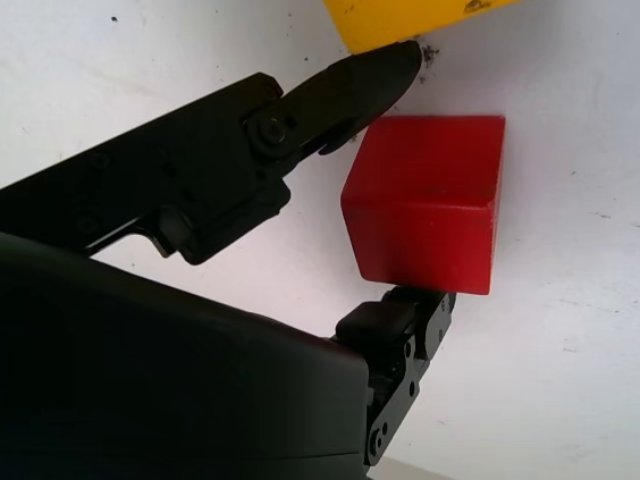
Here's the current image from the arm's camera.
How distant is the spot at pixel column 511, row 109 from the spot at pixel column 503, row 329? Give it in m. Round it. Leave out the unit. 0.15
How long would a straight line from the spot at pixel column 489, row 60 to the spot at pixel column 451, row 469 be? Give it in m. Round it. Leave out the unit. 0.52
What's the camera depth reading for the spot at pixel column 503, row 329? Give it in m. Round it. Leave out the unit. 0.26
Looking at this photo, what's the depth of the spot at pixel column 489, row 60? Give it in m. Round it. Leave out the unit. 0.14
What distance separates the spot at pixel column 497, row 125 from the camera? Give it in m. Round it. Leave out the unit. 0.15
Give me the direct distance from the spot at pixel column 474, row 379 to the spot at pixel column 497, row 125. Give it in m. Round it. Leave out the unit. 0.23
